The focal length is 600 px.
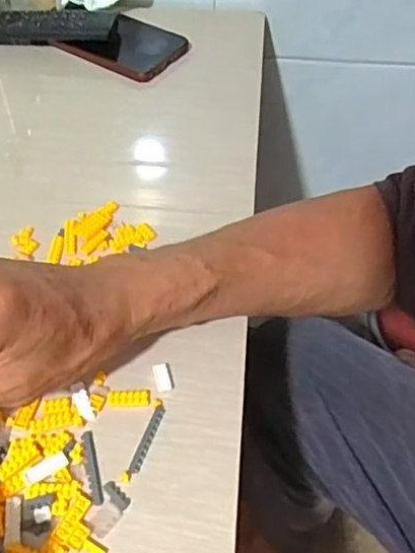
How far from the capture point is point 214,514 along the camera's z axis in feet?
1.05

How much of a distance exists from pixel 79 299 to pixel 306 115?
1.697 ft

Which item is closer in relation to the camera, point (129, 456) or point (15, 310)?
point (15, 310)

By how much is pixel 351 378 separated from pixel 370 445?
5.4 centimetres

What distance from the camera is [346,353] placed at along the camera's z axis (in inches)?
20.92

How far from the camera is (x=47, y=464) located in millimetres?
326

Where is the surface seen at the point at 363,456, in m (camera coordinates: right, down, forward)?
(0.125, 0.144, 0.509)

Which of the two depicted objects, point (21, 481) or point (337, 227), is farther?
point (337, 227)

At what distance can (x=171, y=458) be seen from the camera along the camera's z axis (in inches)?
13.30

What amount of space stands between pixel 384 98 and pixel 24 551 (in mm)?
618

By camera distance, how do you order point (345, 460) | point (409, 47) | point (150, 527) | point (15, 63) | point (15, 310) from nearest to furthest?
point (15, 310) < point (150, 527) < point (345, 460) < point (15, 63) < point (409, 47)

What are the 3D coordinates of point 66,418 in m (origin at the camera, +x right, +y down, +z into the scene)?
(-0.082, 0.081, 0.346)

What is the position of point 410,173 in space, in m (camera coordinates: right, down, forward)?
(0.134, -0.070, 0.407)

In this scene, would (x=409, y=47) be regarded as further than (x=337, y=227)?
Yes

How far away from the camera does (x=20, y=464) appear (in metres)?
0.32

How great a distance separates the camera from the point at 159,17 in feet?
1.95

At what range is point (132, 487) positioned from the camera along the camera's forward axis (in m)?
0.33

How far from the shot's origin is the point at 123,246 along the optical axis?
426mm

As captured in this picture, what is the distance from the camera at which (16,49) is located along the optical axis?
58.8cm

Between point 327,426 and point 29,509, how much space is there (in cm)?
28.0

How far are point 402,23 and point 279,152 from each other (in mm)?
200

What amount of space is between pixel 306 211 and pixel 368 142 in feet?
1.31

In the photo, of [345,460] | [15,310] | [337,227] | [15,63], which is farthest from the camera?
[15,63]
